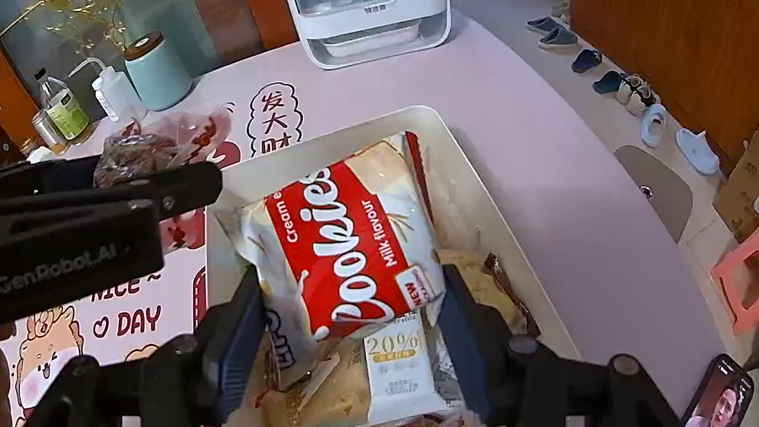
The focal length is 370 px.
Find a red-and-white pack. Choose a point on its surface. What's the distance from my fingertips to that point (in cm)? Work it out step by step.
Where the fingertips would meet: pixel (354, 277), depth: about 12.9 cm
Red-and-white pack: pixel (338, 246), depth: about 10.8 cm
Ahead = object depth - fingertip depth = 10.8 - 12.9 = -2.1 cm
Right of the fingertips: about -0.5 cm
Down from the fingertips: about -1.6 cm
Total distance = sqrt(ahead^2 + right^2 + down^2) = sqrt((-2.1)^2 + (-0.5)^2 + (-1.6)^2) = 2.7 cm
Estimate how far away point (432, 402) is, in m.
0.206
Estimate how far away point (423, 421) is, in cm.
21.6
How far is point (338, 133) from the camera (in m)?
0.366
